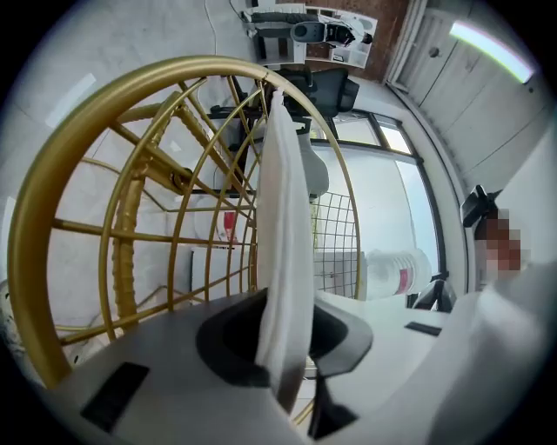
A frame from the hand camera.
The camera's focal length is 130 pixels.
the surface at <365, 169> camera distance ... 4.8 ft.
estimated depth of the surface at <374, 215> ... 4.2 ft.
est. distance the surface at <365, 169> to the surface at <357, 172> ... 0.4 ft.
the surface at <357, 172> depth value ... 4.8 ft.
